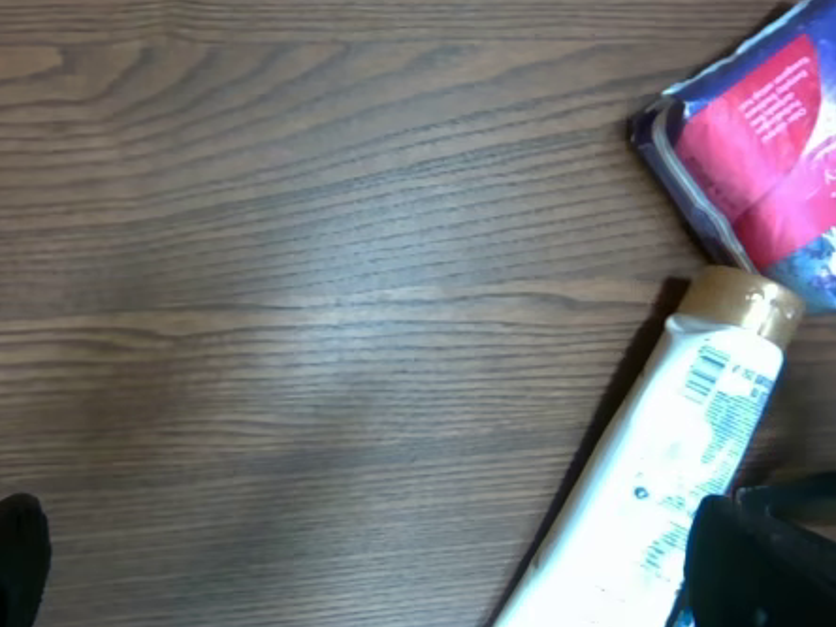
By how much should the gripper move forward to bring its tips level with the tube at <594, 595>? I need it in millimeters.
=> ~124 millimetres
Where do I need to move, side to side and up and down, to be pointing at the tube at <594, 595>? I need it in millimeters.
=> right by 109 millimetres and down by 167 millimetres
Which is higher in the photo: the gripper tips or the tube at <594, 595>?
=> the gripper tips
